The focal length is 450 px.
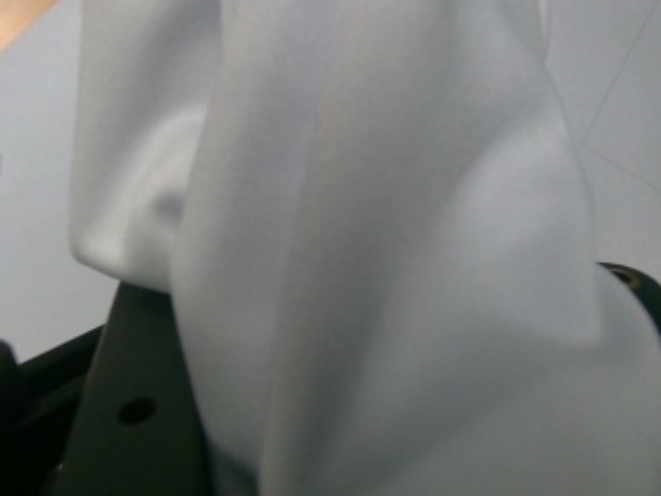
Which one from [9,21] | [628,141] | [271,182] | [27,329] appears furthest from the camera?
[9,21]

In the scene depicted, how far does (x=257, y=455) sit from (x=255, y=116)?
0.047 meters

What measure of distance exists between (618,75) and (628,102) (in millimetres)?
19

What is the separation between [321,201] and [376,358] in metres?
0.024

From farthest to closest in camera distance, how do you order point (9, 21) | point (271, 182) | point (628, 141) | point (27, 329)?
point (9, 21)
point (628, 141)
point (27, 329)
point (271, 182)

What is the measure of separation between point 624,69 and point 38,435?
0.330 m

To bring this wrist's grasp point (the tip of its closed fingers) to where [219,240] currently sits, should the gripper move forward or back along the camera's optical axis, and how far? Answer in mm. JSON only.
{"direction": "back", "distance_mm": 43}

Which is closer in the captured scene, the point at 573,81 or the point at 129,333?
the point at 129,333

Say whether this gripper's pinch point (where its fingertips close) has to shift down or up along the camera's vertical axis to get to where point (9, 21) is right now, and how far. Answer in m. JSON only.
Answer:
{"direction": "up", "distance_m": 0.135}

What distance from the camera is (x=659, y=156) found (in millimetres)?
252

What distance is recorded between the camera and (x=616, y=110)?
0.259 meters

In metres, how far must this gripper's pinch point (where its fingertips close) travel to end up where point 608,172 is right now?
0.207

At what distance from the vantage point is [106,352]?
67mm

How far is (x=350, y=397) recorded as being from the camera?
6.4 centimetres

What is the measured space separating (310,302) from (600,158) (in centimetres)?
24.9

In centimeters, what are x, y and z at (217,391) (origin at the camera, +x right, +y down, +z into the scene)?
(-1.6, 2.0, 6.3)

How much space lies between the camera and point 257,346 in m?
0.064

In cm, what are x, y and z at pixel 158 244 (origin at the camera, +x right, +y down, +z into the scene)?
(-2.8, 0.0, 7.3)

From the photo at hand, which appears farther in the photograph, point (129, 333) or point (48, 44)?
point (48, 44)

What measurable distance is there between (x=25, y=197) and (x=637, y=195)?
32.4cm

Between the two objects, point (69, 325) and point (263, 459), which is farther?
point (69, 325)

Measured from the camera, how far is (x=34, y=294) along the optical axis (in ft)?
0.699

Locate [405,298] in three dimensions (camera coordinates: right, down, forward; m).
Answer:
(0.011, 0.007, 0.065)

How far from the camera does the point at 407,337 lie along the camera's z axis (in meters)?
0.065

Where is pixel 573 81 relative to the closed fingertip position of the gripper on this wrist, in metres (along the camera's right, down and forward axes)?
(0.139, -0.094, 0.156)

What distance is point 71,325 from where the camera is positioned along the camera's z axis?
0.209 metres

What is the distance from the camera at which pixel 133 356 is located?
6.7 cm
